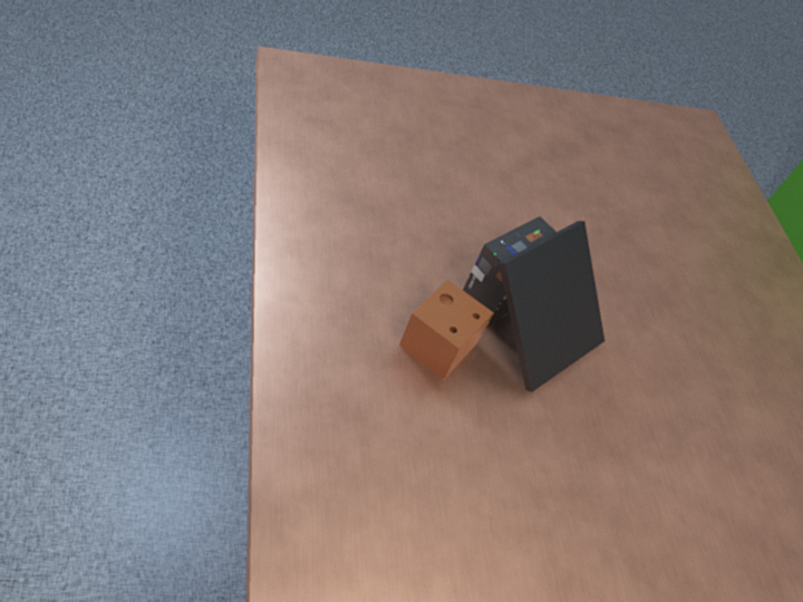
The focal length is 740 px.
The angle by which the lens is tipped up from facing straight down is 41°.
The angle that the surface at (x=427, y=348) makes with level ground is 90°.
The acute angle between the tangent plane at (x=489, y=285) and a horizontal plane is 90°.
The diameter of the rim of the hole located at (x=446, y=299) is 0.017 meters.
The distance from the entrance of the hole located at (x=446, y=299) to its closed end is 0.006 meters.
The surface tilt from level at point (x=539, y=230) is 0°.
